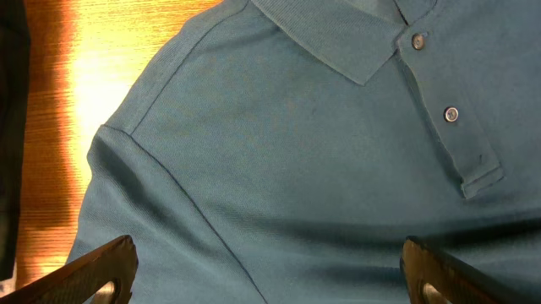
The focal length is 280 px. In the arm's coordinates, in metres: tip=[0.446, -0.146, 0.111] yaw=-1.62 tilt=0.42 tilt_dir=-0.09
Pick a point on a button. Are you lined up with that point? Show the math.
Button: at (451, 112)
Going straight down, the gripper lands at: (266, 190)
Offset right in the picture ~ 0.131 m
Offset up in the picture ~ 0.060 m
Picture right, in the arm's axes = (cos(yaw), sin(yaw)) = (cos(-1.62), sin(-1.62)) = (-0.049, -0.999)
Picture up, in the arm's axes = (-sin(yaw), cos(yaw)) = (0.999, -0.049)
Move = offset right * picture right + offset up * picture up = 0.131 * (-0.049, -0.999) + 0.060 * (0.999, -0.049) = (0.054, -0.134) m
Goal = tip + move = (0.446, -0.146) + (0.054, -0.134) = (0.500, -0.280) m
Length of the move = sqrt(0.054**2 + (-0.134)**2) = 0.144 m
Lined up (within 0.02 m)? 0.144 >= 0.02, so no
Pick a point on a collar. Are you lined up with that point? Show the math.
Collar: at (347, 29)
Going straight down, the gripper lands at: (266, 190)
Offset right in the picture ~ 0.058 m
Offset up in the picture ~ 0.121 m
Picture right, in the arm's axes = (cos(yaw), sin(yaw)) = (cos(-1.62), sin(-1.62)) = (-0.049, -0.999)
Picture up, in the arm's axes = (-sin(yaw), cos(yaw)) = (0.999, -0.049)
Move = offset right * picture right + offset up * picture up = 0.058 * (-0.049, -0.999) + 0.121 * (0.999, -0.049) = (0.118, -0.064) m
Goal = tip + move = (0.446, -0.146) + (0.118, -0.064) = (0.564, -0.210) m
Length of the move = sqrt(0.118**2 + (-0.064)**2) = 0.134 m
Lined up (within 0.02 m)? 0.134 >= 0.02, so no
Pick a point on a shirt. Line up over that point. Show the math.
Shirt: at (319, 133)
Going straight down, the gripper lands at: (266, 190)
Offset right in the picture ~ 0.040 m
Offset up in the picture ~ 0.043 m
Picture right, in the arm's axes = (cos(yaw), sin(yaw)) = (cos(-1.62), sin(-1.62)) = (-0.049, -0.999)
Picture up, in the arm's axes = (-sin(yaw), cos(yaw)) = (0.999, -0.049)
Move = offset right * picture right + offset up * picture up = 0.040 * (-0.049, -0.999) + 0.043 * (0.999, -0.049) = (0.041, -0.042) m
Goal = tip + move = (0.446, -0.146) + (0.041, -0.042) = (0.487, -0.188) m
Length of the move = sqrt(0.041**2 + (-0.042)**2) = 0.059 m
Lined up to begin with (within 0.02 m)? 0.059 >= 0.02, so no
